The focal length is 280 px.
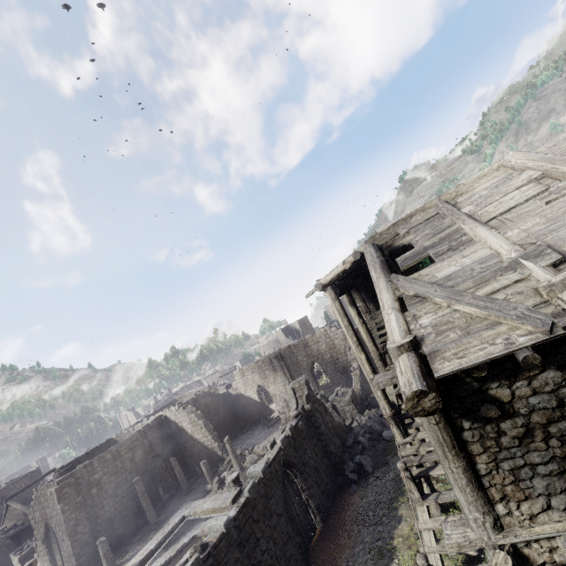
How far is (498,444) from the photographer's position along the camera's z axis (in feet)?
15.5

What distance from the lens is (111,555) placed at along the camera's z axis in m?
19.3

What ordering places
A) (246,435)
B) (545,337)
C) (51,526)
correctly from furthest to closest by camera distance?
(246,435) → (51,526) → (545,337)

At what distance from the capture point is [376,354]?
12.5 meters

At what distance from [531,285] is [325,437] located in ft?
46.8

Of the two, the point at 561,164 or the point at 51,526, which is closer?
the point at 561,164

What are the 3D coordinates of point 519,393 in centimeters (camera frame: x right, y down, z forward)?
(385, 181, 461)

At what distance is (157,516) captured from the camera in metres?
23.7

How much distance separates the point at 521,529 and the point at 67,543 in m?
28.5

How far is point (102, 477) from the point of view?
76.5 ft

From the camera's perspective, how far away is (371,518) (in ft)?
38.6

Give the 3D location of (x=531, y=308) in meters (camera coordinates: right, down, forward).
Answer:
(3.89, 0.39, 4.42)

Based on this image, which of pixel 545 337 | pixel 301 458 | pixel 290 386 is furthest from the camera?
pixel 290 386

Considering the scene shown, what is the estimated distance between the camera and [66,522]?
66.2ft

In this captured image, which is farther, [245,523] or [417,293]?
[245,523]

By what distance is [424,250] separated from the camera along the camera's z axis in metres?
7.61

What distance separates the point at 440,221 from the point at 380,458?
539 inches

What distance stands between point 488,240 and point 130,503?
1248 inches

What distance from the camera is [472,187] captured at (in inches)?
333

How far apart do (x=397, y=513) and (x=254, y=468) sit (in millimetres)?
5980

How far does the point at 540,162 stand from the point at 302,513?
15.4 m

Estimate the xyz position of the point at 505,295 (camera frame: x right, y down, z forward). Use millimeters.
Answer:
(3844, 222, 4891)

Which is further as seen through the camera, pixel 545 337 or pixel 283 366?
pixel 283 366
